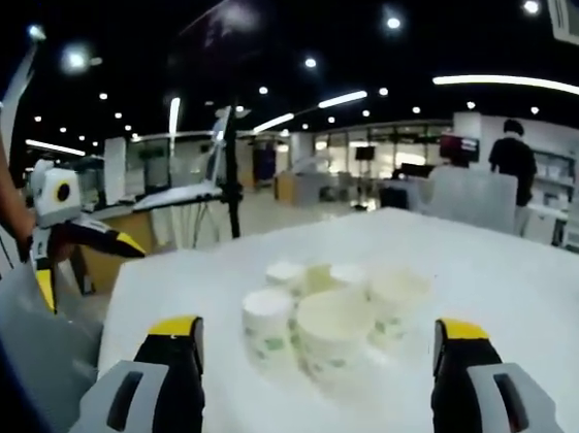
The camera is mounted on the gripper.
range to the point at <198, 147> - 18 feet
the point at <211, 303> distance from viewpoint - 1 foot
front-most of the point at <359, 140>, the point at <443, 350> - The point at <443, 350>
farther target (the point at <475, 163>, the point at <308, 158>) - The point at <308, 158>
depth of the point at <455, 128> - 12 feet
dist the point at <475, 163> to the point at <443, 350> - 10 feet
